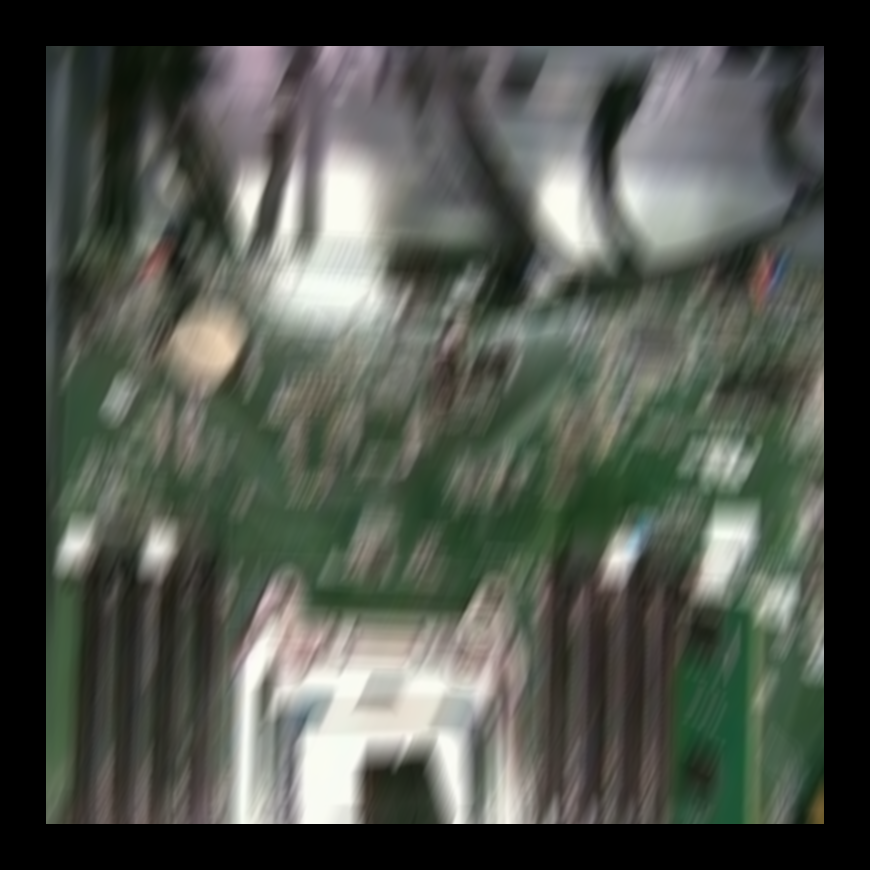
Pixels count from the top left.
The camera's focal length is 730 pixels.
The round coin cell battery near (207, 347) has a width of 2.1 cm.
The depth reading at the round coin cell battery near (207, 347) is 19.2 cm.
